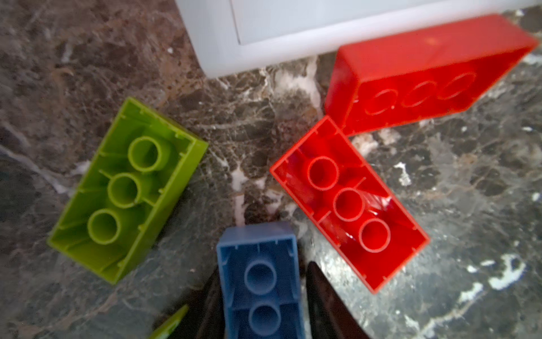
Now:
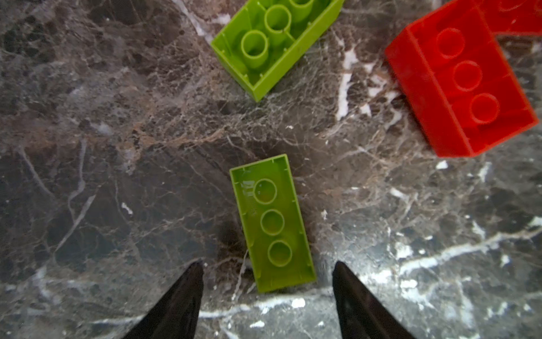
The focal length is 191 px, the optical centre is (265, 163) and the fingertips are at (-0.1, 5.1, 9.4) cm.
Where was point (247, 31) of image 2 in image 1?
[92, 212]
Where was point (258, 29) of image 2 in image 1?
[105, 207]
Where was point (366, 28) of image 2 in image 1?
[248, 141]
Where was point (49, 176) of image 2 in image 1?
out of view
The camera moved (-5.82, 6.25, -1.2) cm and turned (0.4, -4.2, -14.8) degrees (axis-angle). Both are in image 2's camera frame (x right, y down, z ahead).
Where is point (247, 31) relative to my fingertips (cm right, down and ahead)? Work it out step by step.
Same point in image 1: (92, 212)
Lens distortion: small
With the camera's turn undone = (92, 212) rotated by (-0.4, 4.2, 14.8) degrees = (109, 169)
Parallax in x = 109 - 247 = -138 px
Pixels from centre = 109 - 265 = -156 px
Depth = (focal length · move right - pixels from centre · move ahead) / parallax = (191 · (-5.82) - (-156) · (-1.2)) / (-138) = (-1111.62 - 187.2) / (-138) = -1298.82 / (-138) = 9.4 cm
Right of the camera ≈ -0.9 cm
Down from the camera ≈ -6.1 cm
From the fingertips = (right, down, depth) - fingertips = (-0.9, -6.1, 9.4) - (-0.1, 5.1, 9.4) = (-0.8, -11.2, 0.0) cm
Between the fingers? no
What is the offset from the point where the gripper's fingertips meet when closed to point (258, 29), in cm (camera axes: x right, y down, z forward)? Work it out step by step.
Same point in image 1: (105, 207)
Lens distortion: small, but non-square pixels can throw off triangulation
Depth ≈ 10.0 cm
Right of the camera ≈ -0.4 cm
Down from the camera ≈ -6.5 cm
From the fingertips = (right, down, depth) - fingertips = (-0.4, -6.5, 10.0) - (-0.1, 5.1, 9.4) = (-0.3, -11.6, 0.6) cm
Between the fingers? no
